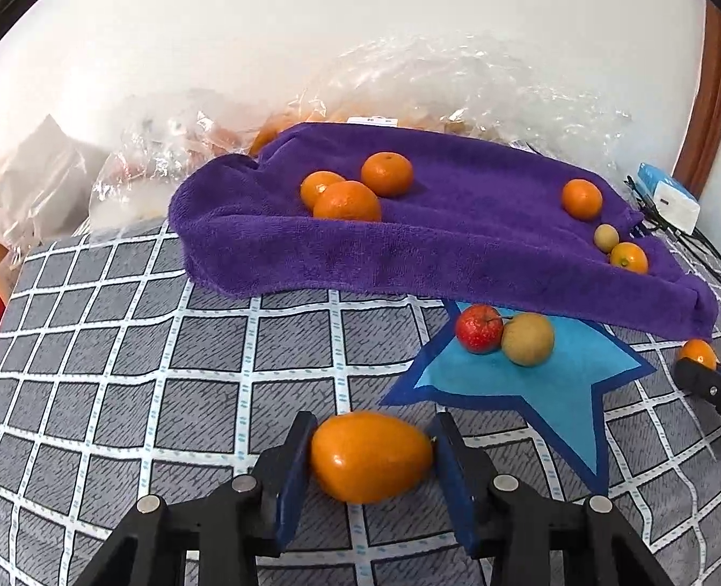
### Distance from camera to pixel column 144, row 207 minus distance to pixel column 517, row 405: what is it?
around 10.7cm

### Which of pixel column 460, row 219 and pixel column 516, row 310 is at the front, depth-wise?
pixel column 516, row 310

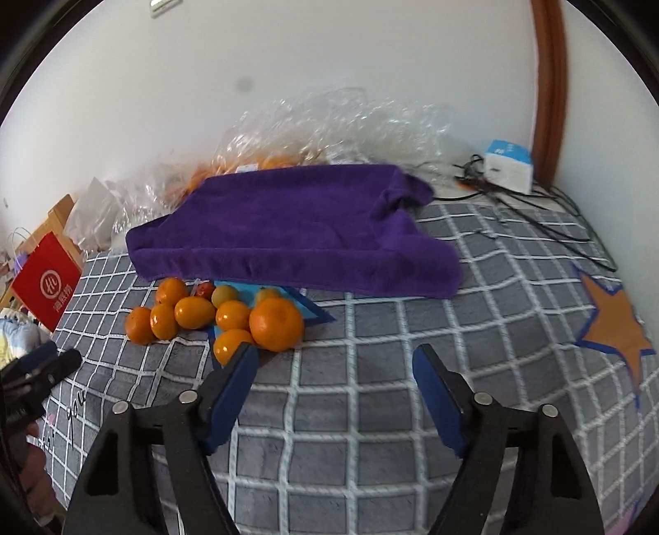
### Which of pixel column 221, row 114 and pixel column 201, row 257 is at the front, depth-wise?
pixel column 201, row 257

